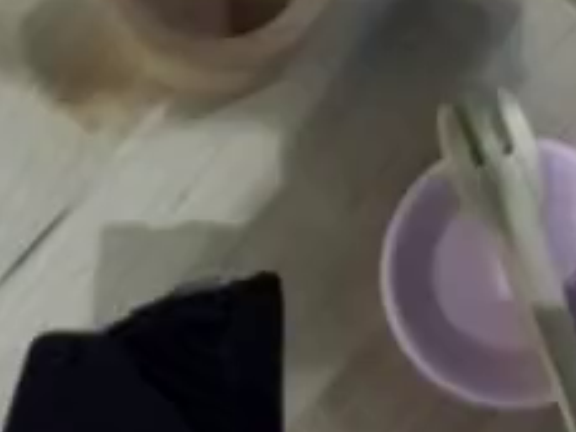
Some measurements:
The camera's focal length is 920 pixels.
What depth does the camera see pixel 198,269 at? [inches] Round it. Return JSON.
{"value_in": 10}
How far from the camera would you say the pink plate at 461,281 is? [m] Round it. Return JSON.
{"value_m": 0.27}
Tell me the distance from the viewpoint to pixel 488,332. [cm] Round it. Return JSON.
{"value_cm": 27}
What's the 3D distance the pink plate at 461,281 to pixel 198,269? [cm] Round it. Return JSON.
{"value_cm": 8}
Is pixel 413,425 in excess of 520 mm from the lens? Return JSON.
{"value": false}
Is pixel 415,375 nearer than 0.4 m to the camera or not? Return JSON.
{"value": true}
